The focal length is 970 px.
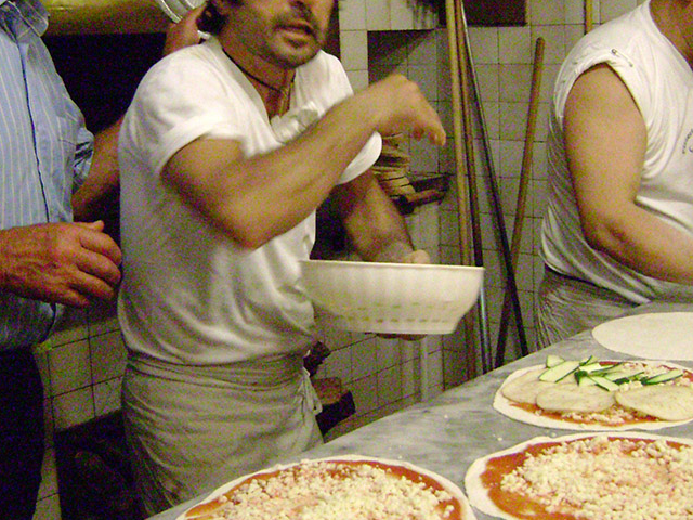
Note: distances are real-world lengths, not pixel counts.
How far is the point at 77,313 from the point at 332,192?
107cm

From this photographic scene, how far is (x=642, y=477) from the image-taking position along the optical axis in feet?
4.39

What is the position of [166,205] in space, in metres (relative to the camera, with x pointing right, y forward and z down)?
(-0.33, 1.80, -0.10)

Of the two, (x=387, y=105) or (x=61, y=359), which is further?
(x=61, y=359)

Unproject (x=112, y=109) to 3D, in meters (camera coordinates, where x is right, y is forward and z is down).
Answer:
(-0.74, 3.08, -0.47)

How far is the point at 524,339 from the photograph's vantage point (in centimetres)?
420

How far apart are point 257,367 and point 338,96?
0.61 metres

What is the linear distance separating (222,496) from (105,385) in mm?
1754

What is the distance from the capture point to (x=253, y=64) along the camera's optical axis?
74.2 inches

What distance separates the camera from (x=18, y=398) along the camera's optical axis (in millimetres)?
1998

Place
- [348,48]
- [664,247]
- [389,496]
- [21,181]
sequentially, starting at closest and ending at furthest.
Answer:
[389,496] → [21,181] → [664,247] → [348,48]

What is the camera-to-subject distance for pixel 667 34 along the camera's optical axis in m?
2.51

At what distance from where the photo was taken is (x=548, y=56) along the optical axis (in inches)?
160

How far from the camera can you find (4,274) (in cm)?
168

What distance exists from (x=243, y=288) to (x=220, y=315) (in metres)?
0.07

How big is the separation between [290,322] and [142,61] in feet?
5.15

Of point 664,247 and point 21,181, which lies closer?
point 21,181

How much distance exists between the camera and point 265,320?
1.87 meters

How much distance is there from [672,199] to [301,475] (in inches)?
58.7

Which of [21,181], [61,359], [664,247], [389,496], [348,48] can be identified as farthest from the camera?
[348,48]

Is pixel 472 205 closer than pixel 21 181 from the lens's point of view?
No

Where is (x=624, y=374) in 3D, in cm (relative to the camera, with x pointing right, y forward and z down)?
(51, 176, 21)

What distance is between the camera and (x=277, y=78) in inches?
75.8
